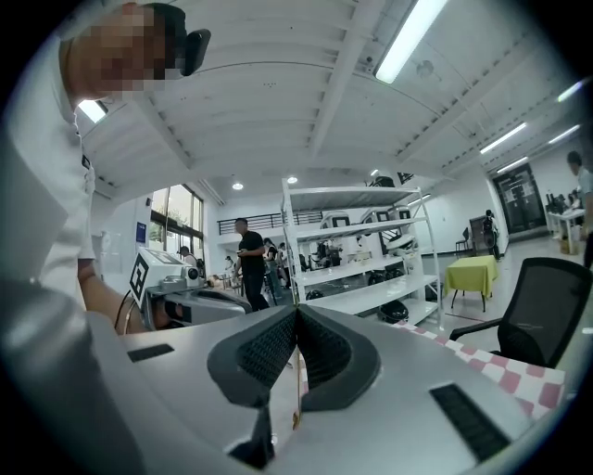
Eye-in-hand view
Estimate the camera's range to the surface at (x=343, y=162). [centimeters] -> 218cm
At what distance from the camera does the surface at (x=205, y=311) appear? [centimeters] -> 13cm
Tell me the distance from the viewpoint to the surface at (x=337, y=295). [centimeters] -> 175cm
How far does the surface at (x=284, y=158) lie from the point of view of this shot? [centimeters] -> 201cm
Determine whether the surface at (x=373, y=194) or the surface at (x=275, y=220) is closer to the camera. -> the surface at (x=373, y=194)
I'd like the distance from the camera to the surface at (x=339, y=221). [centimeters] -> 158cm
